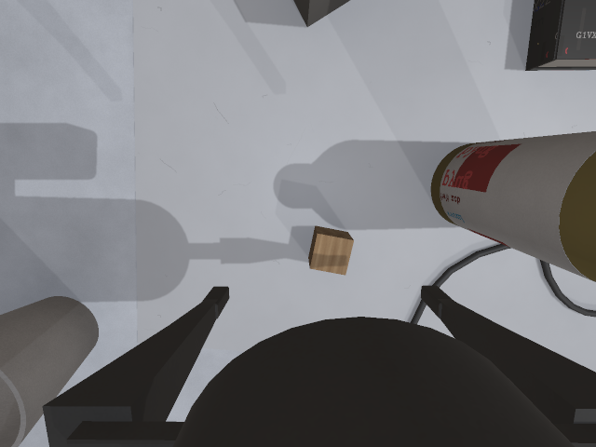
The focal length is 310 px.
**distance camera the cube at pixel (x=330, y=250)
a. 4.1 inches
b. 1.0 inches
c. 8.3 inches
d. 2.0 inches**
c

**Tell me the distance from the camera to the bottle at pixel (x=526, y=196).
a. 5.3 inches
b. 2.5 inches**
a

**Depth of the cup at pixel (x=39, y=359) from the viewer?
a. 15.8 inches
b. 7.3 inches
c. 34.0 inches**
b

